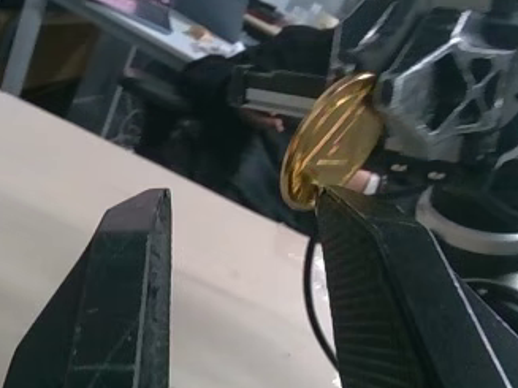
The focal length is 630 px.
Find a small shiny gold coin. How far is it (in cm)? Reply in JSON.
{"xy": [336, 138], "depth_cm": 9.9}
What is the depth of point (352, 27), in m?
0.124
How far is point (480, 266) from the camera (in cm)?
30.0
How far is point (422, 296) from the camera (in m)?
0.067
